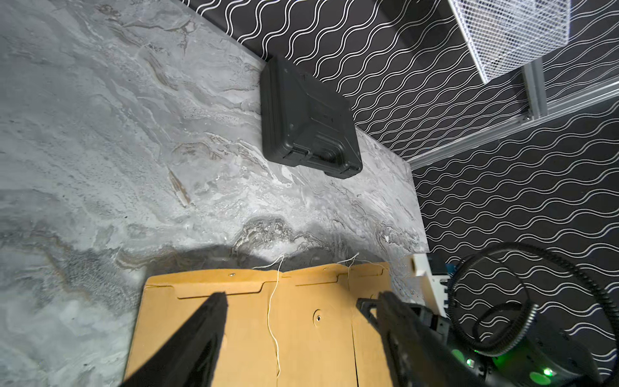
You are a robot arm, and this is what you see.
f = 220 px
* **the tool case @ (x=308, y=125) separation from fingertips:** 13.0 inches
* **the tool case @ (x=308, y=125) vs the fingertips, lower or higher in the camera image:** higher
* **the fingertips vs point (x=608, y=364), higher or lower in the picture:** higher
